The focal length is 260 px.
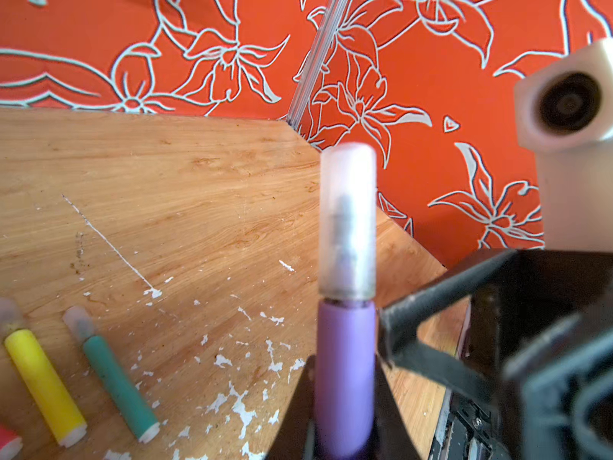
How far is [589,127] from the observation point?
0.085 metres

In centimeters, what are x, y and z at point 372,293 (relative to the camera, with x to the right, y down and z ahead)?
(1.6, 1.4, 6.2)

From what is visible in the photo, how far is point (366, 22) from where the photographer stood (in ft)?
2.186

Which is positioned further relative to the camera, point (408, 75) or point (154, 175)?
point (408, 75)

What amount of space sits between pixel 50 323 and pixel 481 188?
2.522 feet

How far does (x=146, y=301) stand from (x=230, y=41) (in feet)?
1.809

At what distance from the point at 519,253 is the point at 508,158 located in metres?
0.601

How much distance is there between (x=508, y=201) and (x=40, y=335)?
80.0 centimetres

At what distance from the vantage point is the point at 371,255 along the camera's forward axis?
0.061 metres

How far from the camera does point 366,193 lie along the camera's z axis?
0.061 meters

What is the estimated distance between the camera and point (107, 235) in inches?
13.60

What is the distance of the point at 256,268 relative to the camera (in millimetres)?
395

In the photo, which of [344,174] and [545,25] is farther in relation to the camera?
[545,25]

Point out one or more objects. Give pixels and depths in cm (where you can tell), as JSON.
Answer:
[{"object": "purple pen", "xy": [345, 331], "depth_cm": 5.9}, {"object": "clear cap", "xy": [347, 222]}]

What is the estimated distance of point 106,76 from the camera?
50.0 cm

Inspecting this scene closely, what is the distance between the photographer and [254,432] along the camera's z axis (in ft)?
0.862

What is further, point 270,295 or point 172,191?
point 172,191

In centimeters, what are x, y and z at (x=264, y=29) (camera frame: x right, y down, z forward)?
(-9.9, -45.5, 62.7)
